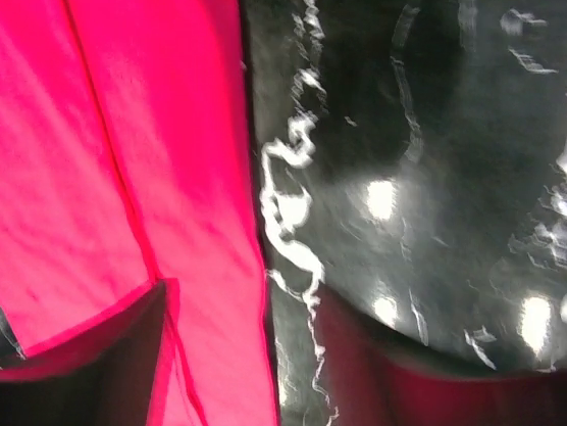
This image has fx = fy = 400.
[request] So how far away from us is the red cloth @ (81, 125) in this picture (m)?
[reply] 0.185 meters.
[request] left or right to line up w/ the red cloth @ (81, 125)?
[reply] Left.
